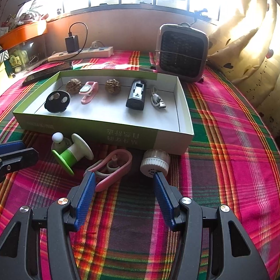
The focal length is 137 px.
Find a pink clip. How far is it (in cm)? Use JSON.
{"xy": [117, 168], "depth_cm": 12.9}
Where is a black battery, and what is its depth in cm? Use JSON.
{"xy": [136, 94], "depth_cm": 19.1}
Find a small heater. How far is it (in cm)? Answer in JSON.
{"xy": [181, 50], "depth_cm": 22.5}
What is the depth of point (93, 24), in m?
0.429
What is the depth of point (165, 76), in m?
0.216
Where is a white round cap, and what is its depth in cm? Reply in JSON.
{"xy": [154, 162], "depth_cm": 11.6}
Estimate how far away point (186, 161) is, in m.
0.145
